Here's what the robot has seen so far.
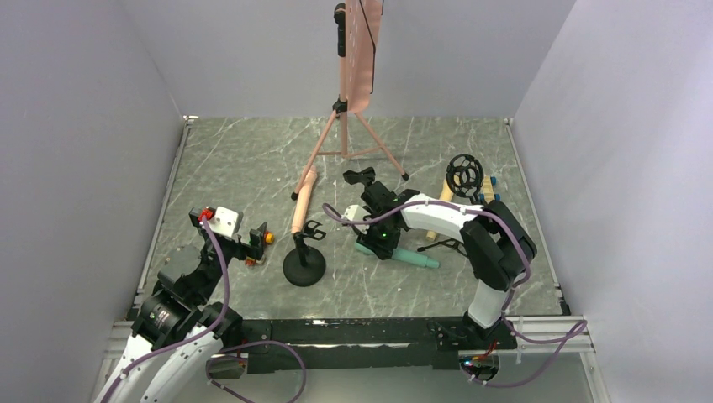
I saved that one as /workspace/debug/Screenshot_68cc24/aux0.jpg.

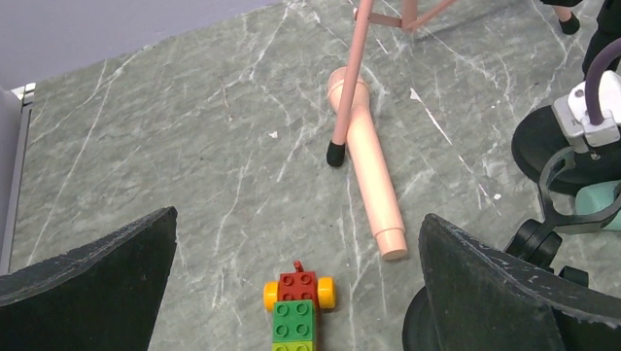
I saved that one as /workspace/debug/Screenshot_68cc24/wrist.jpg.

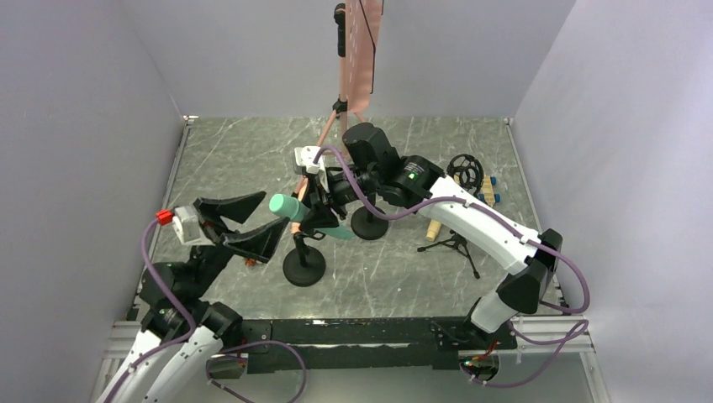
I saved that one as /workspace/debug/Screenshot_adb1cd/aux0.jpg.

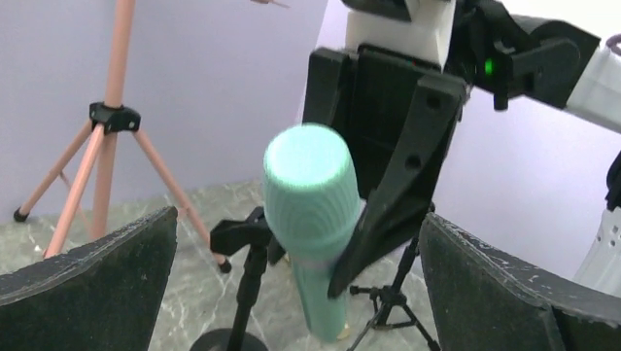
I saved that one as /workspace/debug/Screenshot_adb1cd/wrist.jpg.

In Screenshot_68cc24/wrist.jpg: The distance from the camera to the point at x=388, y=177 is 16.6 in.
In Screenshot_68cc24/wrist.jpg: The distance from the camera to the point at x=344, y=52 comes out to 22.7 in.
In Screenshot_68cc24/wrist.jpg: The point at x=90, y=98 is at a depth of 24.0 in.
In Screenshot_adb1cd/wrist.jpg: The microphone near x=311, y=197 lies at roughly 6.6 in from the camera.
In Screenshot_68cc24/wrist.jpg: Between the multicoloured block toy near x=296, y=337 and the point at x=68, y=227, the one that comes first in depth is the multicoloured block toy near x=296, y=337.
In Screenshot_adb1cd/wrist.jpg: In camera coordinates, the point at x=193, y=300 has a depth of 24.9 in.
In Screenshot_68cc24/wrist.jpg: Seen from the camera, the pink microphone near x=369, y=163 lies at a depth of 16.8 in.
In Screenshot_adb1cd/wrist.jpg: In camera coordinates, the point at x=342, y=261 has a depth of 8.6 in.
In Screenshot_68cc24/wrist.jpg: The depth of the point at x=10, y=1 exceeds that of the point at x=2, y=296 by 19.4 in.
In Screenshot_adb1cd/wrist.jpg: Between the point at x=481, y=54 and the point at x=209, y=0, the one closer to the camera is the point at x=481, y=54.
